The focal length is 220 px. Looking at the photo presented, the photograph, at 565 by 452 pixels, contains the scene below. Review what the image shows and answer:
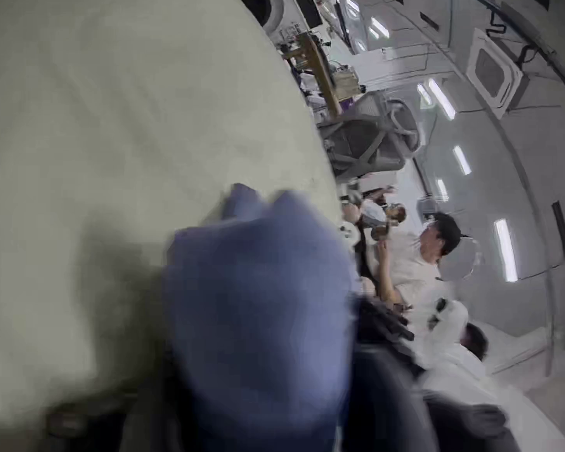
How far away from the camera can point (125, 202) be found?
0.220 feet

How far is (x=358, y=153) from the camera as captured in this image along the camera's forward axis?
1204mm

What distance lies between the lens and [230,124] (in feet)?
0.528

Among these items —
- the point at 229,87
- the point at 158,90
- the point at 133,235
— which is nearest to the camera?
the point at 133,235

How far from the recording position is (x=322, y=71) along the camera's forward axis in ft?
3.729

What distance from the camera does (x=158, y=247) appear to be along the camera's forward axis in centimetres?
7.7

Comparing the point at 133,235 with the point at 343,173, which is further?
the point at 343,173

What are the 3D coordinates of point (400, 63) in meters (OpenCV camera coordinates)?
(3.388, -4.706, 4.677)

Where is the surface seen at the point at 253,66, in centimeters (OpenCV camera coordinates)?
(-4.1, -24.1, 27.8)

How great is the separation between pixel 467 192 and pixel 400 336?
616.0 cm

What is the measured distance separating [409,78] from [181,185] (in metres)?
7.782

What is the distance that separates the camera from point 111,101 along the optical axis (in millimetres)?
64

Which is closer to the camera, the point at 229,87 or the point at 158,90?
the point at 158,90

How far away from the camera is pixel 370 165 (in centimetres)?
117.9

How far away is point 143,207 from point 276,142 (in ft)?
0.729

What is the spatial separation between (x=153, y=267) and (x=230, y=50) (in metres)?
0.264

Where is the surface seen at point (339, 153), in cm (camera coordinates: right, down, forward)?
(34.3, -43.5, 125.7)

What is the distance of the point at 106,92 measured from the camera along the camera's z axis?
0.061 m

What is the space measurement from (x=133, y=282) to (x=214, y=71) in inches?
7.09

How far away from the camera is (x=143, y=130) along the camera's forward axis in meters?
0.080

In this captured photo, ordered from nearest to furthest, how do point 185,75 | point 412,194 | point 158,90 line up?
point 158,90 < point 185,75 < point 412,194

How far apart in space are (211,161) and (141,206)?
62mm
